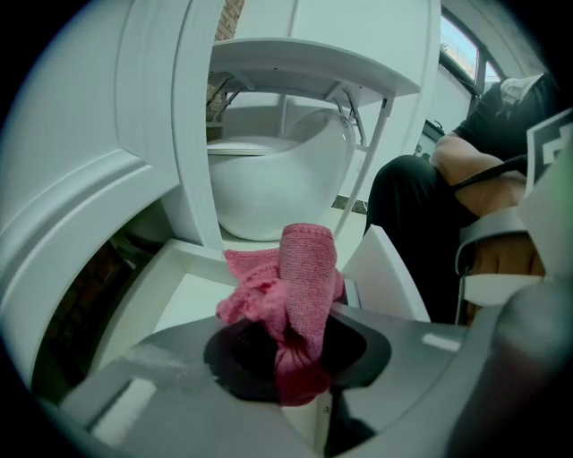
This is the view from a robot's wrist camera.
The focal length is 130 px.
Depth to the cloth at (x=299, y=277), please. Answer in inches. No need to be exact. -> Around 3 in.
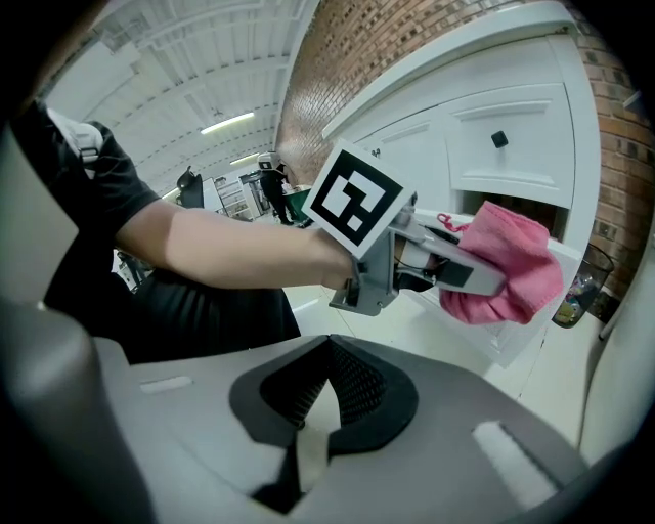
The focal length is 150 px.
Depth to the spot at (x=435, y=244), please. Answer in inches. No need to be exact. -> Around 4 in.
